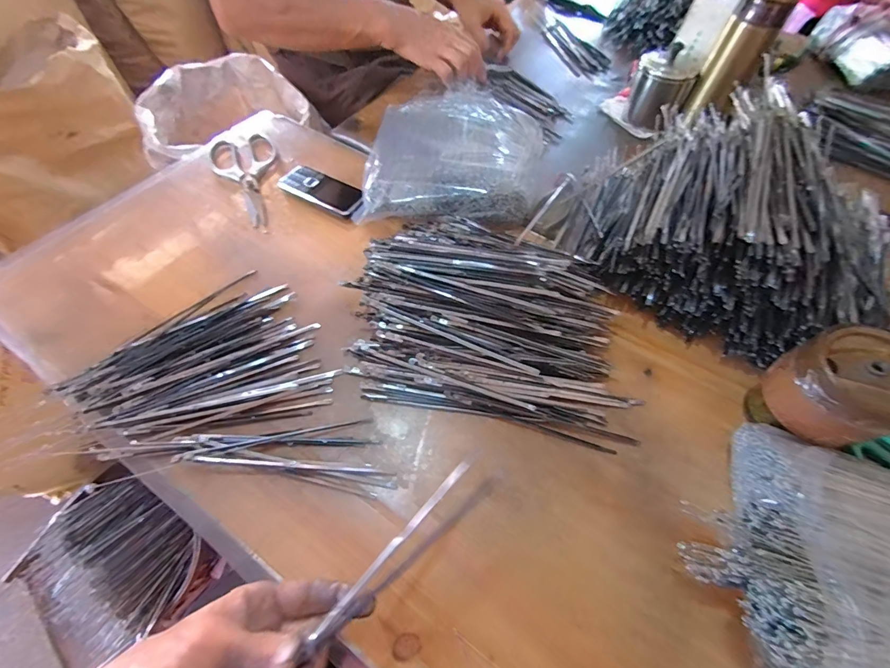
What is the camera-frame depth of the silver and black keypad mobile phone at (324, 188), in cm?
52.3
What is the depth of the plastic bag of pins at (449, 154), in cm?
53.4
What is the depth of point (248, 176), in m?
0.538
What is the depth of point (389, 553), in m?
0.254
